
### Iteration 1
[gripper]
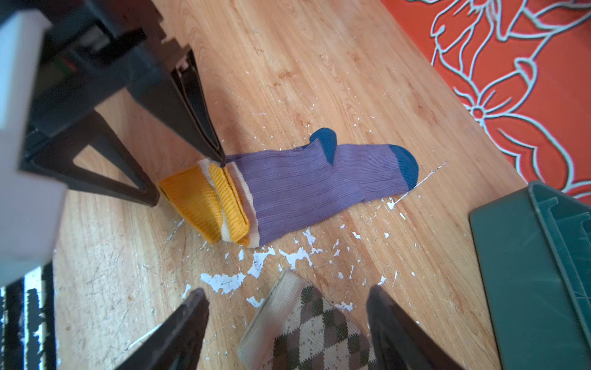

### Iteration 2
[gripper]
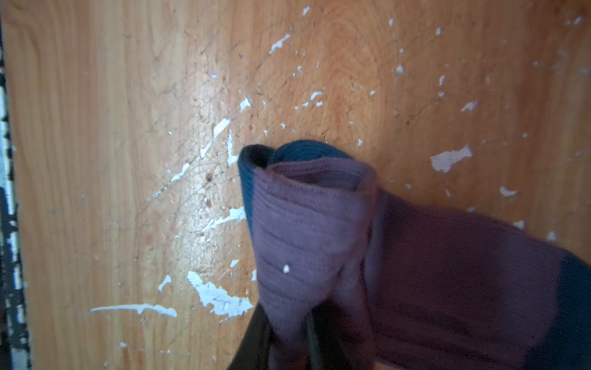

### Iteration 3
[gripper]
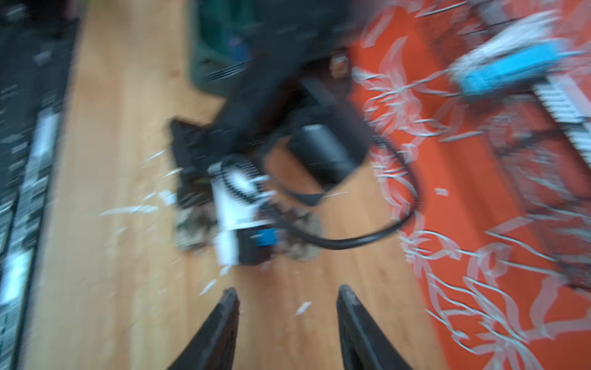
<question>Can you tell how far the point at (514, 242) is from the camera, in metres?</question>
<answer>0.458m</answer>
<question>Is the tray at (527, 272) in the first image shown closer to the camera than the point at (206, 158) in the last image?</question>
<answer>no</answer>
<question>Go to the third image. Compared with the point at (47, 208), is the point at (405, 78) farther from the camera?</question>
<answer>yes</answer>
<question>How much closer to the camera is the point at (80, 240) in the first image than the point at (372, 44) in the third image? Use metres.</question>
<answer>0.577m</answer>
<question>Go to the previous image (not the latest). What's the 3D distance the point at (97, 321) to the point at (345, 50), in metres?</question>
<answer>0.193m</answer>
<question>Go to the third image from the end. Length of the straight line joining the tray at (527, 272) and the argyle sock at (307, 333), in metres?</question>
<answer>0.260m</answer>
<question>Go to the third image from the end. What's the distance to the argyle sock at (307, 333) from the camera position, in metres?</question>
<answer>0.183m</answer>
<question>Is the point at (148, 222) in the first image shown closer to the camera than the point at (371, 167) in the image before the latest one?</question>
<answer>no</answer>
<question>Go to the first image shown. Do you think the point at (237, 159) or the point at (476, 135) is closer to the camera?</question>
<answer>the point at (237, 159)</answer>
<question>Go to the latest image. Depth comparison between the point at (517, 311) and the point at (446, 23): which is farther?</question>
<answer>the point at (446, 23)</answer>
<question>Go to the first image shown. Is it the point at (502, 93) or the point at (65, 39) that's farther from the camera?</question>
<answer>the point at (502, 93)</answer>
